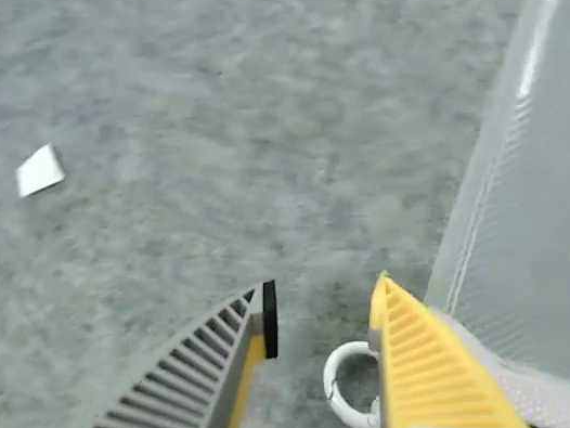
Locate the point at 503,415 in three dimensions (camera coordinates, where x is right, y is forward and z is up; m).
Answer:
(0.034, 0.076, -0.031)

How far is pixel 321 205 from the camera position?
141 mm

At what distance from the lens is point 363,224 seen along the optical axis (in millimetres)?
138

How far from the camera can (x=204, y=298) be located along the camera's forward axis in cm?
14.3

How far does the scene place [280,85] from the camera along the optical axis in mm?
147

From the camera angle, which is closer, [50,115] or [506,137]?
[506,137]

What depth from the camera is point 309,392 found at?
0.135m

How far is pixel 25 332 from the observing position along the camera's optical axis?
0.496 feet

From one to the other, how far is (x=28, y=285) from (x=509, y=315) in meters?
0.140

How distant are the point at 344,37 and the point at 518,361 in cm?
10.2

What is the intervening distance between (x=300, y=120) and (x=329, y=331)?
0.061 metres

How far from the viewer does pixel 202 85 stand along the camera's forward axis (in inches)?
5.97

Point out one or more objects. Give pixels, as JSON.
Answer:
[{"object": "small white ring", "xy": [339, 390]}]

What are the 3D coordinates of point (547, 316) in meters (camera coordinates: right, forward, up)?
(0.069, 0.128, -0.027)

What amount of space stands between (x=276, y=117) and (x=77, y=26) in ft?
0.240

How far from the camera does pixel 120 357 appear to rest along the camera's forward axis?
0.145m

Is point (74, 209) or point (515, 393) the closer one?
point (515, 393)
